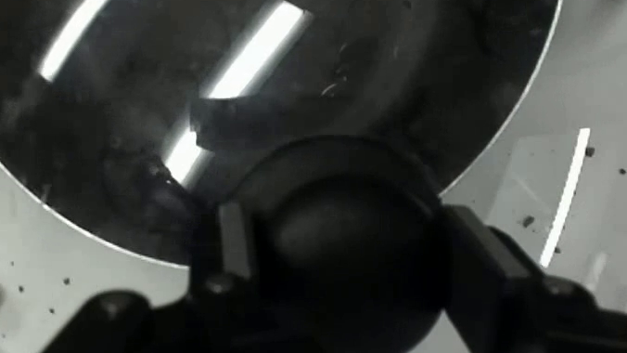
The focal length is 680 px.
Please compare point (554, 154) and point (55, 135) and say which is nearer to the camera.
point (55, 135)

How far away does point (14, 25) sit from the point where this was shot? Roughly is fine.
20 centimeters

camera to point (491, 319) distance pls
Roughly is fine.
14 centimeters

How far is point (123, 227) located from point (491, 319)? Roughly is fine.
13 centimeters

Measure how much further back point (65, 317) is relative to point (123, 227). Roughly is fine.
18 centimeters

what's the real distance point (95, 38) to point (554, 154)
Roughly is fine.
27 centimeters

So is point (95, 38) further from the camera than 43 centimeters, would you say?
no

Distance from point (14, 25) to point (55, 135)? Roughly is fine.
4 centimeters

